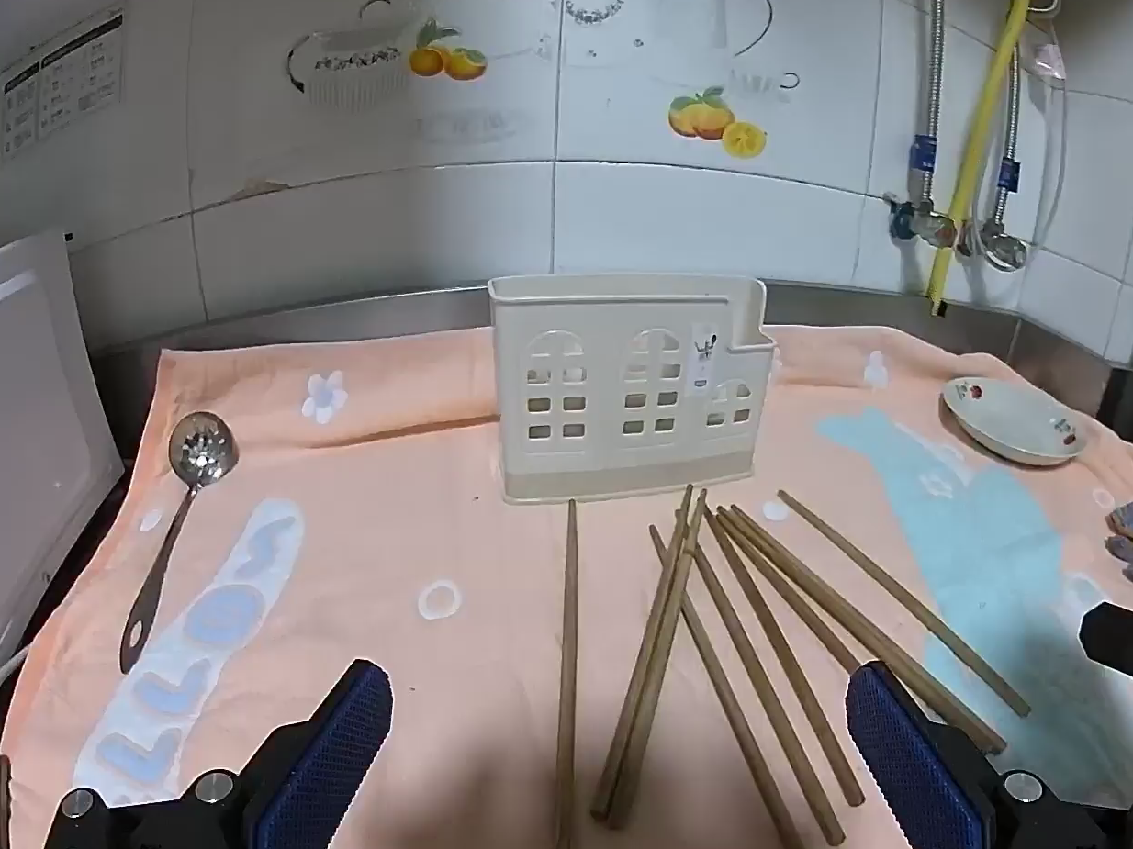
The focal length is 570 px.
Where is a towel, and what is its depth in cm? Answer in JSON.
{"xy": [394, 556], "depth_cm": 33.0}
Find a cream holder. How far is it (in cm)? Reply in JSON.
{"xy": [628, 392], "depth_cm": 35.3}
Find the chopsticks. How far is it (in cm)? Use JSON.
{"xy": [716, 675], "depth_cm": 26.8}
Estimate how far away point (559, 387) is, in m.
0.342
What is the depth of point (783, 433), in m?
0.493
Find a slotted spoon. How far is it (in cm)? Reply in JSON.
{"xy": [183, 501], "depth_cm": 35.9}
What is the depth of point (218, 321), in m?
0.390
